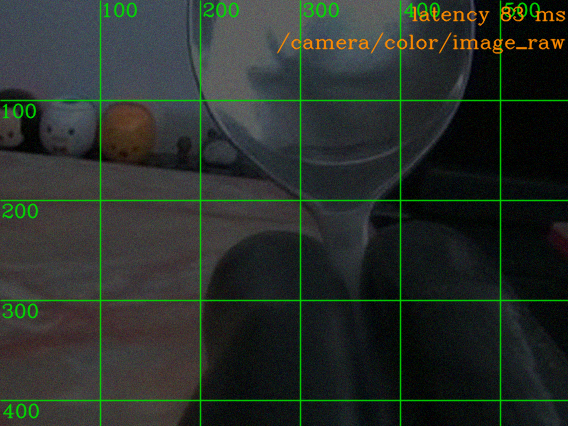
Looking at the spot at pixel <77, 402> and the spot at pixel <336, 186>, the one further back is the spot at pixel <77, 402>.
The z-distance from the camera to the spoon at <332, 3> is 0.116 meters.
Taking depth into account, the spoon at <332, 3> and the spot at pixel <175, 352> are 0.385 meters apart.
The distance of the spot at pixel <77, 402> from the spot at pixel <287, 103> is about 0.333 meters.
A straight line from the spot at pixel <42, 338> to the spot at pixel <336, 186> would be 0.394 meters long.
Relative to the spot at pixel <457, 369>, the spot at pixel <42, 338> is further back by 0.403 meters.
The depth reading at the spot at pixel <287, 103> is 0.114 meters.
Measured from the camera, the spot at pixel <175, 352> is 0.479 meters away.
